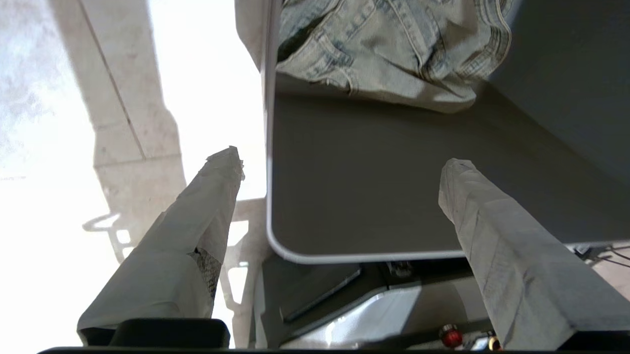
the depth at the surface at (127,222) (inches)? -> The distance from the camera to the surface at (127,222) is 21.2 inches.
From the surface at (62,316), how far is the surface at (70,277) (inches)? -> Straight-line distance, the surface at (62,316) to the surface at (70,277): 4.6 inches.
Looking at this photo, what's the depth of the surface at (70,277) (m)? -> The estimated depth of the surface at (70,277) from the camera is 0.579 metres.
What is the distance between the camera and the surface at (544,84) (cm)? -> The distance between the lens and the surface at (544,84) is 38.8 centimetres.
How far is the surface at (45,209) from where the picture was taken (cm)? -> Measured from the camera, the surface at (45,209) is 49.6 centimetres away.
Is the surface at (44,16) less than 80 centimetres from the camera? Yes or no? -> yes
